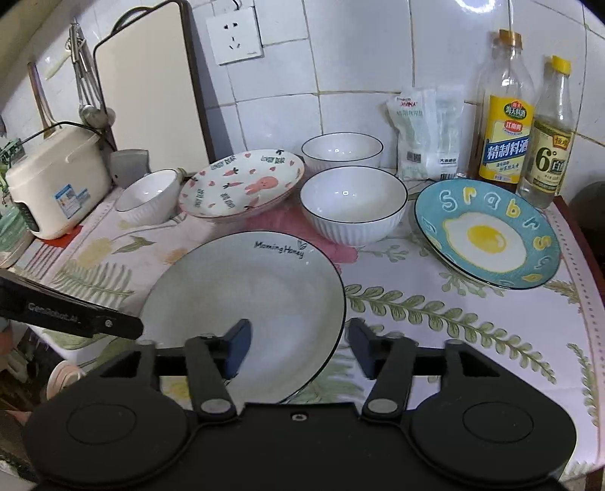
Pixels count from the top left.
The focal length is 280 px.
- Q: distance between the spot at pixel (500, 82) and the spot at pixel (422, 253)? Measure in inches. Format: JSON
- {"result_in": 10.7}
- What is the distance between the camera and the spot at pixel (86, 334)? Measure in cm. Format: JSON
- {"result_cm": 12.7}
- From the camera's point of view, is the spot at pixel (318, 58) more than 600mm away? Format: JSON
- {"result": false}
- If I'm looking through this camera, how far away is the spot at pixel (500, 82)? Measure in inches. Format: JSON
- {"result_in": 9.7}
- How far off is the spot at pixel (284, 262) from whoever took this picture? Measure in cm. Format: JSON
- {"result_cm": 28.6}
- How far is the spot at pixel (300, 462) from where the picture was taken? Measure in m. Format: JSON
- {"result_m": 0.042}
